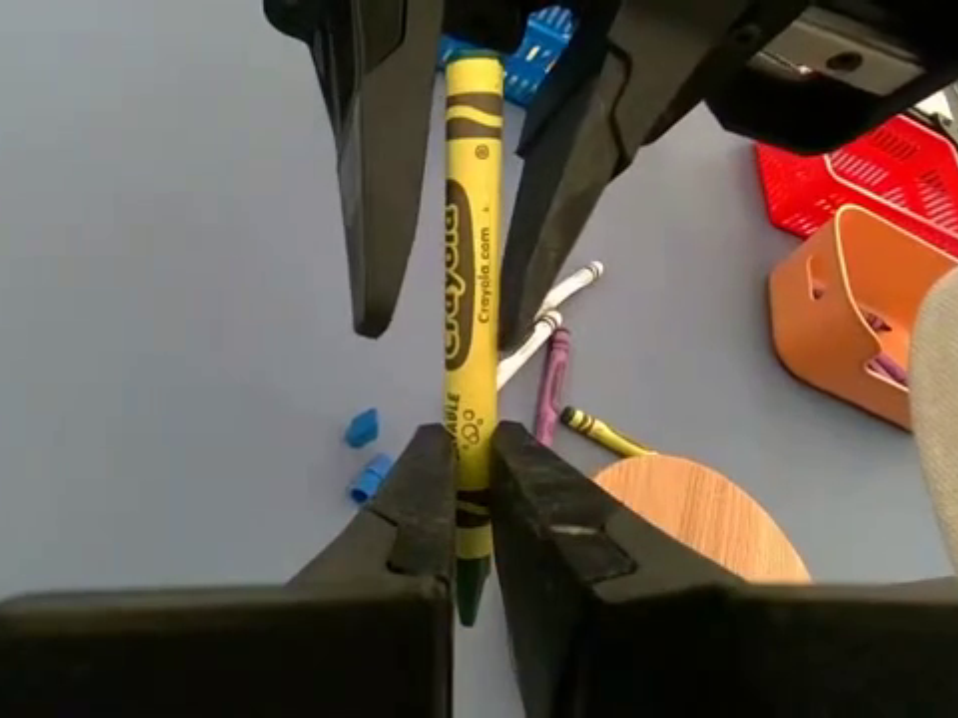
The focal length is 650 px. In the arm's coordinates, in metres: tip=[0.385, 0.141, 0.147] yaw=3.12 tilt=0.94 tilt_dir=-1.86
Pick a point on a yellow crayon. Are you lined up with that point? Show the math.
Yellow crayon: pixel (468, 260)
Where the gripper would land if it went straight down: (293, 607)
Offset right in the image ≈ -0.010 m, after correcting for the viewing angle (in raw pixels, the point is right of the landing spot)
Offset up in the image ≈ 0.024 m
Image right, in the arm's axes = (cos(yaw), sin(yaw)) = (cos(3.12), sin(3.12)) = (-1.000, 0.022)
Image up, in the arm's axes = (-sin(yaw), cos(yaw)) = (-0.022, -1.000)
Move = offset right · image right + offset up · image up = -0.010 · (-1.000, 0.022) + 0.024 · (-0.022, -1.000) = (0.009, -0.024) m
New position = tip + move = (0.385, 0.141) + (0.009, -0.024) = (0.394, 0.117) m
Distance to move = √(0.009² + (-0.024)²) = 0.026 m
Lined up (within 0.02 m)? 0.026 ≥ 0.02, so no
